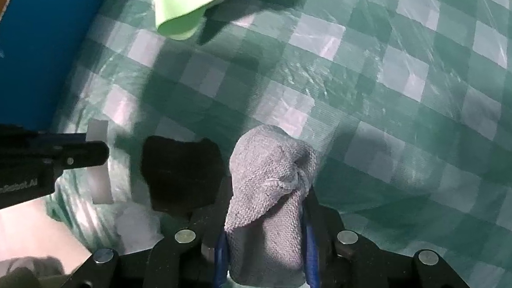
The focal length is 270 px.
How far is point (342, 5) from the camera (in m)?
0.189
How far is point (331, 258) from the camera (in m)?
0.072
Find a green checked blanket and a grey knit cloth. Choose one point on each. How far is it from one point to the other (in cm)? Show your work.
Green checked blanket: pixel (449, 111), depth ≈ 16.0 cm
Grey knit cloth: pixel (273, 169), depth ≈ 9.4 cm
Offset across the image ≈ 12.9 cm
Depth offset = 16.0 − 9.4 = 6.6 cm
Straight-line distance = √(offset across the image² + depth offset²) = √(12.9² + 6.6²) = 14.5 cm
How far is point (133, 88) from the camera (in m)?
0.222
